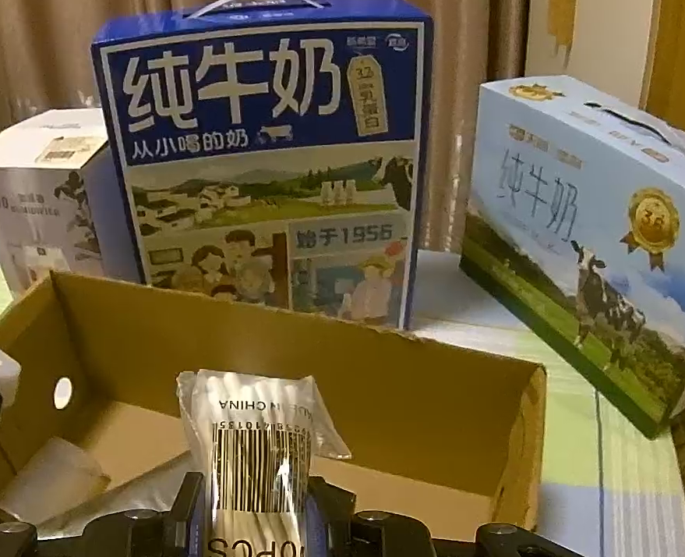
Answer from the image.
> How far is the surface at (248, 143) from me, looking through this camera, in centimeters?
Around 38.8 centimeters.
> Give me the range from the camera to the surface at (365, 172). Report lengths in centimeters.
Estimated at 42.1 centimeters.
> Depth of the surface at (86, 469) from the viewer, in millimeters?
370 millimeters.
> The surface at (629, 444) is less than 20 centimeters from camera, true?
No
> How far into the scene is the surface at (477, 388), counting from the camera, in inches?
12.8 inches.
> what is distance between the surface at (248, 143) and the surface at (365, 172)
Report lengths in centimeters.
8.8 centimeters
